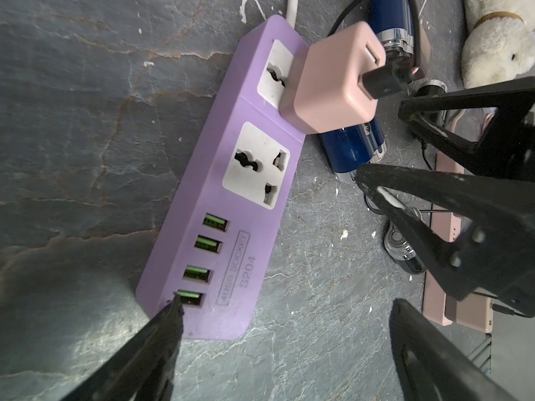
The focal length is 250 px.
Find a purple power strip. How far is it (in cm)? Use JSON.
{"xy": [219, 315], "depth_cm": 11.5}
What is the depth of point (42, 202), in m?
0.099
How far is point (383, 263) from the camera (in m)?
0.276
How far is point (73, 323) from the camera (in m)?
0.104
